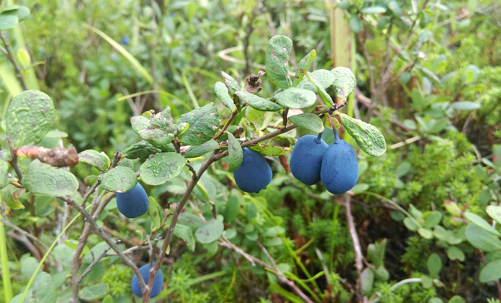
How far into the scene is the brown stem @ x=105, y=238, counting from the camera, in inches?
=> It's about 5.2 inches away.
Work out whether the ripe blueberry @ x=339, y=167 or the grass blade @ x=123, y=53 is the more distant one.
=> My answer is the grass blade.
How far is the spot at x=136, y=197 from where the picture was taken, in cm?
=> Its depth is about 13.2 centimeters.
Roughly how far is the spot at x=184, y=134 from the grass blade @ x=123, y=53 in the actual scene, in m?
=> Roughly 0.199 meters.
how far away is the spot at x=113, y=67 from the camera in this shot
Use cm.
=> About 34.6 centimeters.
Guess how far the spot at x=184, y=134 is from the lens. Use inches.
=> I'd say 4.6 inches.
